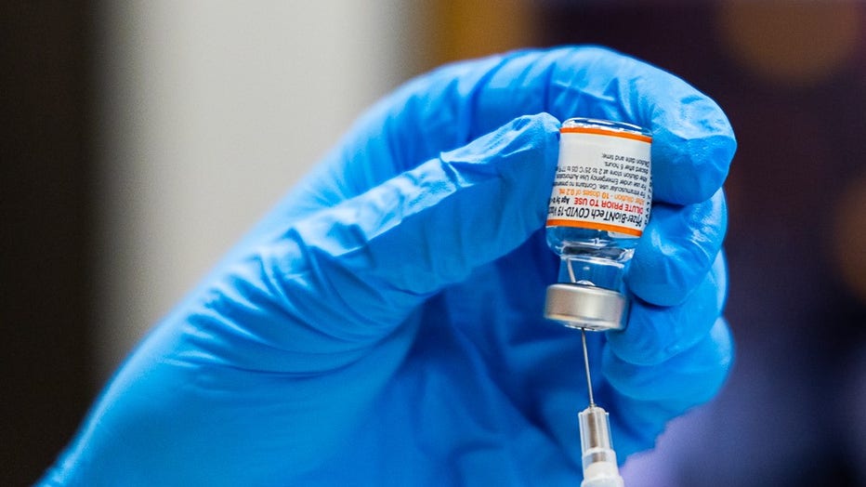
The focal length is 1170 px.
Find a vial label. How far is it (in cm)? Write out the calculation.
Location: (602, 181)
Endpoints: (600, 128), (603, 230)
Size in the image = √((603 − 600)² + (230 − 128)²) = 102 px
True size ≈ 1.6 cm
Distance from the camera = focal length × true size / size in the image = 1170 × 1.6 / 102 = 18.4 cm
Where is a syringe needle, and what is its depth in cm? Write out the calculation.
Location: (587, 368)
Endpoints: (582, 328), (591, 406)
Size in the image = √((591 − 582)² + (406 − 328)²) = 79 px
True size ≈ 1.3 cm
Distance from the camera = focal length × true size / size in the image = 1170 × 1.3 / 79 = 19.3 cm
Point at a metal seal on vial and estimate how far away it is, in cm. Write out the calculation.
Location: (585, 307)
Endpoints: (545, 300), (626, 313)
Size in the image = √((626 − 545)² + (313 − 300)²) = 82 px
True size ≈ 1.3 cm
Distance from the camera = focal length × true size / size in the image = 1170 × 1.3 / 82 = 18.5 cm
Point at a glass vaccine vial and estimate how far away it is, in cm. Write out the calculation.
Location: (597, 218)
Endpoints: (583, 328), (608, 122)
Size in the image = √((608 − 583)² + (328 − 122)²) = 208 px
True size ≈ 3.3 cm
Distance from the camera = focal length × true size / size in the image = 1170 × 3.3 / 208 = 18.6 cm
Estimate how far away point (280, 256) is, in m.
0.22
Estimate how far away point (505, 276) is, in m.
0.23
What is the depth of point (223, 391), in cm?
21.7
